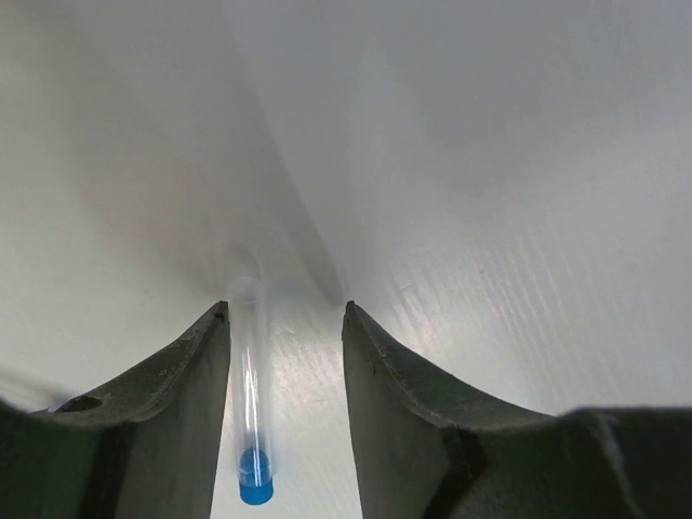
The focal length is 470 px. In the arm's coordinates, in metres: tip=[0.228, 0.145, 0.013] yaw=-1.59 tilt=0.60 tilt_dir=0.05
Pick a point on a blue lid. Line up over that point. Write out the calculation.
Blue lid: at (257, 491)
Where the gripper would land: (287, 305)
Offset right in the image ≈ -0.011 m
Offset up in the image ≈ -0.075 m
Image right, in the arm's axes = (cos(yaw), sin(yaw)) = (cos(-1.59), sin(-1.59)) = (-0.019, -1.000)
Image up, in the arm's axes = (-sin(yaw), cos(yaw)) = (1.000, -0.019)
Move = offset right * image right + offset up * image up = -0.011 * (-0.019, -1.000) + (-0.075) * (1.000, -0.019) = (-0.075, 0.012) m
Target = tip + move = (0.228, 0.145) + (-0.075, 0.012) = (0.153, 0.157) m
Length of the move = sqrt((-0.075)^2 + 0.012^2) = 0.076 m
Lined up to begin with (within 0.02 m)? 0.076 >= 0.02, so no
